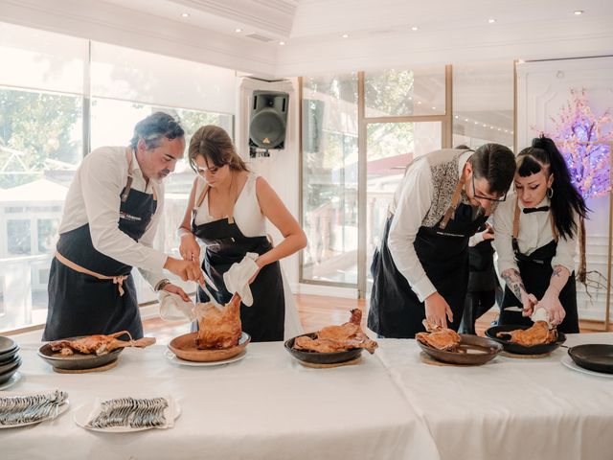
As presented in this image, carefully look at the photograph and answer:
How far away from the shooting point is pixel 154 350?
197 centimetres

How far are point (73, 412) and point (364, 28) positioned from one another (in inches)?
195

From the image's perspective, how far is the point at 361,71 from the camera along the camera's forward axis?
21.3 ft

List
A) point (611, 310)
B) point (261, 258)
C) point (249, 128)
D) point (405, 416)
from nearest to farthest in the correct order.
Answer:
point (405, 416) → point (261, 258) → point (611, 310) → point (249, 128)

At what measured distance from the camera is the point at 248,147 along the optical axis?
686 cm

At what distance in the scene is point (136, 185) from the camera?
2363 millimetres

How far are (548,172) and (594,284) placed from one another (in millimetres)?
3679

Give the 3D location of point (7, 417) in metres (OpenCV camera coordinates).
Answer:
(-0.69, 0.43, 1.39)

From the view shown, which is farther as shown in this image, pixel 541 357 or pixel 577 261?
pixel 577 261

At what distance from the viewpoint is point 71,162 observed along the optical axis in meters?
5.15

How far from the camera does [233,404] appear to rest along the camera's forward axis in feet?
4.93

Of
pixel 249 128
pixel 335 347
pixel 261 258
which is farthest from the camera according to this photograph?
pixel 249 128

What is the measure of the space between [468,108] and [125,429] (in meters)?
5.45

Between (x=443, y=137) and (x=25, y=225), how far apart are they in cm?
404

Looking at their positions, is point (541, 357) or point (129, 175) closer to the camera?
point (541, 357)

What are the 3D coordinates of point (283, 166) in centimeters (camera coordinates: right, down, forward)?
(-26, -74, 702)

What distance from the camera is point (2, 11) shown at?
4.32m

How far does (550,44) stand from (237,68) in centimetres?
309

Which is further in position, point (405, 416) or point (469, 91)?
point (469, 91)

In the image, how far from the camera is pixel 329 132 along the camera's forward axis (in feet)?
22.4

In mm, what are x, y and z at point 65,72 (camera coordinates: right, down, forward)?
(-1991, -1302, 4965)

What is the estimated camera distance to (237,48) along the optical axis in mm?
6316

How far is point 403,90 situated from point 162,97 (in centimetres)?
252
